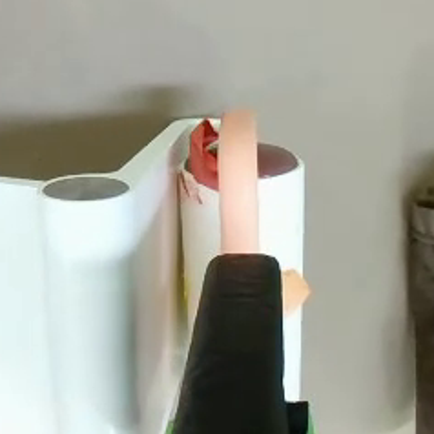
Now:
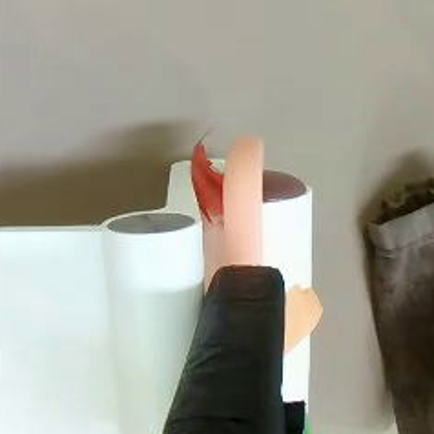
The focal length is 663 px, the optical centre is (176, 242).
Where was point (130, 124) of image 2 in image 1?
[131, 79]
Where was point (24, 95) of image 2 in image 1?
[20, 45]
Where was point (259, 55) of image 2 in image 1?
[283, 17]
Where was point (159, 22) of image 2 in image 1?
out of view
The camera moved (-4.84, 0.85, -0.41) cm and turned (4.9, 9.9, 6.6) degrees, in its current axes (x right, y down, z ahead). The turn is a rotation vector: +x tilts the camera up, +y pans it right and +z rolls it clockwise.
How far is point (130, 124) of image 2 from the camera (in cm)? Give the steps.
Match in image 1: (131, 79)
Lens distortion: small
Without the rotation = (131, 79) rotated by (-4.9, -9.9, -6.6) degrees = (0, 147)
Disparity in x = 0 − 130 = -130 px
Pixels from centre = 0 − 176 = -176 px
Depth = (focal length × move right − pixels from centre × move ahead) / disparity = (663 × (-4.84) − (-176) × (-0.41)) / (-130) = (-3208.92 − 72.16) / (-130) = -3281.08 / (-130) = 25.2 cm
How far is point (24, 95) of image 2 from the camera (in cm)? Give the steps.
Match in image 1: (20, 45)
Lens distortion: too large to triangulate
Estimated depth ≈ 22.2 cm
